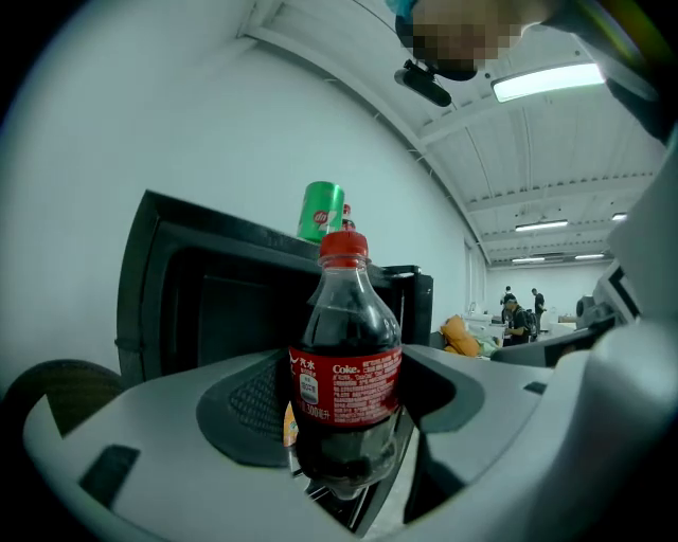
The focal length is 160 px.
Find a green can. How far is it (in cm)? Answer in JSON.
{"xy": [323, 198], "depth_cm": 21.1}
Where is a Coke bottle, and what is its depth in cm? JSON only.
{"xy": [344, 362], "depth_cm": 5.9}
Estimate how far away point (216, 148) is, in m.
0.500
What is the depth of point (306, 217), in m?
0.208
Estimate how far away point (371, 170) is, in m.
1.099
